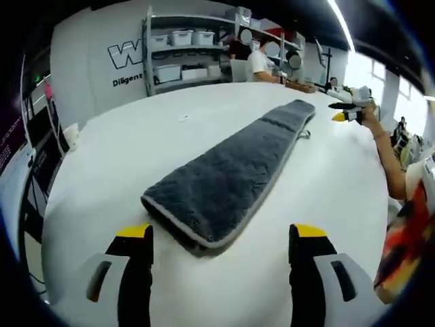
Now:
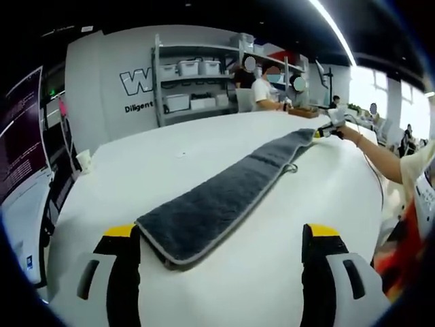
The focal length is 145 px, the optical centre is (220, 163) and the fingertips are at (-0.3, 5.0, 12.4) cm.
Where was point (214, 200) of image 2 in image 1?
[238, 163]
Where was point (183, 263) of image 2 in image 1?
[219, 246]
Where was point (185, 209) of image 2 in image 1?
[206, 174]
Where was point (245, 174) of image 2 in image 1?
[263, 137]
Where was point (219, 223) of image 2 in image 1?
[251, 188]
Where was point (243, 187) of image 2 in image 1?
[265, 150]
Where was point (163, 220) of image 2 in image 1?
[182, 189]
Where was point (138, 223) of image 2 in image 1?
[147, 198]
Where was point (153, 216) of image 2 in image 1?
[168, 186]
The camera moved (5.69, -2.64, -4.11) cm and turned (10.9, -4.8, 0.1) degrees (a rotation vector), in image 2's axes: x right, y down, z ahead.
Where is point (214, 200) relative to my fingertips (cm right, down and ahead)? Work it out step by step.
Same point in image 1: (238, 163)
Lens distortion: small
Without the rotation = (238, 163) rotated by (-10.9, 4.8, -0.1) degrees = (251, 191)
Parallax in x = 251 - 214 = 37 px
Pixels from centre = 251 - 220 = 31 px
Depth = (focal length · move right - pixels from centre · move ahead) / parallax = (145 · 5.69 - 31 · (-4.11)) / 37 = (825.05 - (-127.41)) / 37 = 952.46 / 37 = 25.7 cm
Right of the camera ≈ -1.1 cm
Down from the camera ≈ 6.8 cm
From the fingertips = (right, down, depth) - fingertips = (-1.1, 6.8, 25.7) - (-0.3, 5.0, 12.4) = (-0.8, 1.8, 13.3) cm
If I closed now, would that point be between the fingertips? no
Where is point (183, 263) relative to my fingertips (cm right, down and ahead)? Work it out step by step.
Same point in image 1: (219, 246)
Lens distortion: too large to triangulate
Depth by eye ≈ 15.1 cm
Right of the camera ≈ -4.8 cm
Down from the camera ≈ 13.1 cm
From the fingertips = (right, down, depth) - fingertips = (-4.8, 13.1, 15.1) - (-0.3, 5.0, 12.4) = (-4.5, 8.1, 2.7) cm
If I closed now, would that point be between the fingertips? no
